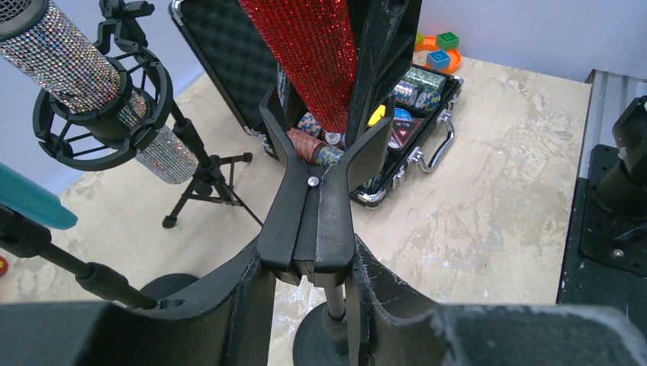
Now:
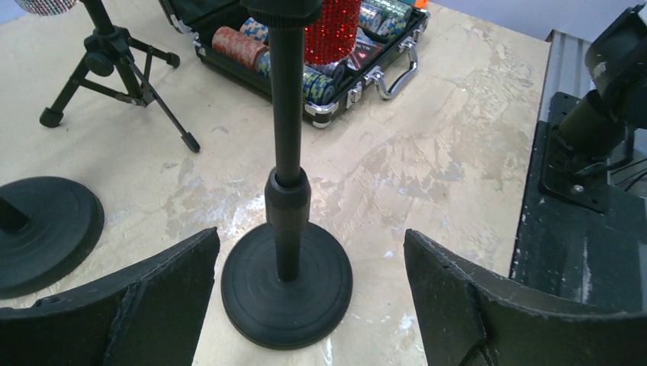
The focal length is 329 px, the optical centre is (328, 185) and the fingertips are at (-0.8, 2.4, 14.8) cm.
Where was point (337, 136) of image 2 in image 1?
[387, 214]
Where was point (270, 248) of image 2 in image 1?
[325, 331]
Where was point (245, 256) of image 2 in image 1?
[307, 340]
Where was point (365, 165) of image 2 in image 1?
[413, 241]
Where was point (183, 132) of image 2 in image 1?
[260, 223]
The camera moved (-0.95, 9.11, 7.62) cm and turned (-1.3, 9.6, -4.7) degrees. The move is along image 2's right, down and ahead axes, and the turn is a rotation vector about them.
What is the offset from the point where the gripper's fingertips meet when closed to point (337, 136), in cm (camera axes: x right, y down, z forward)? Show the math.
In image 1: (387, 214)
Lens distortion: small
Without the rotation = (387, 214) rotated by (1.3, -9.6, 4.7) degrees = (329, 209)
Shift in y = 209 − 136 = 73 px
Pixels from centre = 209 − 185 = 24 px
Depth = (focal length × move down − pixels from centre × move ahead) / shift = (329 × 9.11 − 24 × 7.62) / 73 = (2997.19 − 182.88) / 73 = 2814.31 / 73 = 38.6 cm
Right of the camera = (x − centre x) × depth / focal length = (337 − 328) × 38.6 / 329 = 1.1 cm
Down from the camera = (y − centre y) × depth / focal length = (136 − 185) × 38.6 / 329 = -5.7 cm
Offset = (right, down, depth) − fingertips = (1.1, -5.7, 38.6) − (-0.8, 2.4, 14.8) = (1.9, -8.1, 23.8) cm
Between the fingers? no
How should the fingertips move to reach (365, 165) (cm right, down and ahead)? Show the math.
In image 1: (413, 241)
Lens distortion: small
Without the rotation = (413, 241) rotated by (1.3, -9.6, 4.7) degrees = (352, 236)
Shift in y = 236 − 165 = 71 px
Pixels from centre = 236 − 185 = 51 px
Depth = (focal length × move down − pixels from centre × move ahead) / shift = (329 × 9.11 − 51 × 7.62) / 71 = (2997.19 − 388.62) / 71 = 2608.57 / 71 = 36.7 cm
Right of the camera = (x − centre x) × depth / focal length = (365 − 328) × 36.7 / 329 = 4.1 cm
Down from the camera = (y − centre y) × depth / focal length = (165 − 185) × 36.7 / 329 = -2.2 cm
Offset = (right, down, depth) − fingertips = (4.1, -2.2, 36.7) − (-0.8, 2.4, 14.8) = (4.9, -4.6, 21.9) cm
Between the fingers? no
